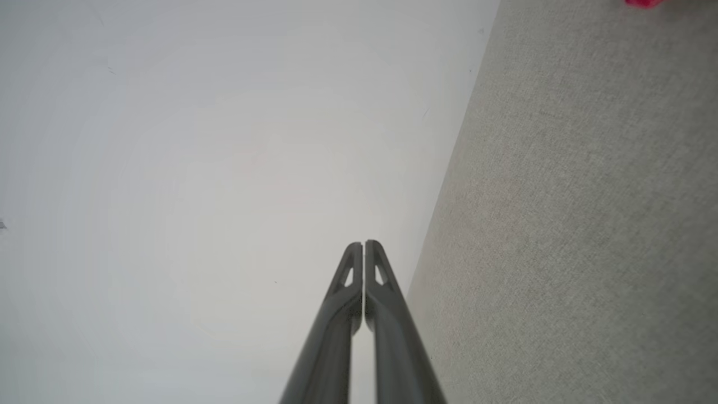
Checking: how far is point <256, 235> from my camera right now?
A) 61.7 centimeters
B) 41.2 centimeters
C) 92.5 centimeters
A
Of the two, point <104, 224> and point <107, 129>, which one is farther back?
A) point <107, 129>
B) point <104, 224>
B
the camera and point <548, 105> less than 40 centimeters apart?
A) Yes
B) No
A
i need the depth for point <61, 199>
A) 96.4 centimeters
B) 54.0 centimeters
B
